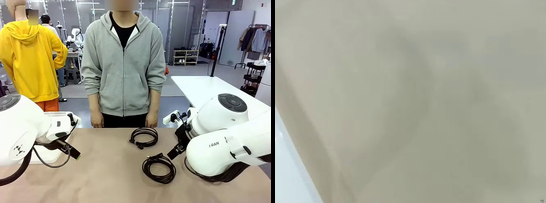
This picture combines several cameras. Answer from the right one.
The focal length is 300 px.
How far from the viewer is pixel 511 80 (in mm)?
241

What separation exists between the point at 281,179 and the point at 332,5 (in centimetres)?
19.0

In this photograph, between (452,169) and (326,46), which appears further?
(326,46)

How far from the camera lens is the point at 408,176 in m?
0.243

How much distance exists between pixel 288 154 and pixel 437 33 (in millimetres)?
170

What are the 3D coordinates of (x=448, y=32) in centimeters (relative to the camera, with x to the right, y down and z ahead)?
(3.3, -6.4, 26.4)

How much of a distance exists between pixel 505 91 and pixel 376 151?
122 millimetres

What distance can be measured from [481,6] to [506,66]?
0.065 metres

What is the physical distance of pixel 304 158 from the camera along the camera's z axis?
269 mm

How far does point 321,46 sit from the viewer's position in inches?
11.52

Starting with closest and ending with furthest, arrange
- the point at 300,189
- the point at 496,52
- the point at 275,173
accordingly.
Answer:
the point at 275,173, the point at 300,189, the point at 496,52

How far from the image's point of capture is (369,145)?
0.257 metres

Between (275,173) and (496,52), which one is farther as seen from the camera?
(496,52)

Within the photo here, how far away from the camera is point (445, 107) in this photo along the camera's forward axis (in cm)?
24.9

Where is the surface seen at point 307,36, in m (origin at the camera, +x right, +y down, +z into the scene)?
(-0.111, -0.071, 0.301)

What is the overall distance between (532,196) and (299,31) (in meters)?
0.283

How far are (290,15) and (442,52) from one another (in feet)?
0.602

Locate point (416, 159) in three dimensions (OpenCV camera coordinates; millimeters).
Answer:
(5, 48, 245)

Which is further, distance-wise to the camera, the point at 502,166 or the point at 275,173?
the point at 502,166

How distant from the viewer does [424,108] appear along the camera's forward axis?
253 millimetres

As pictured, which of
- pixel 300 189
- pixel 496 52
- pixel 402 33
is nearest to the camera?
pixel 300 189

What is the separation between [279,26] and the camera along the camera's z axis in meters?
0.315

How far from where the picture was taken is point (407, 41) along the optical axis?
272 millimetres
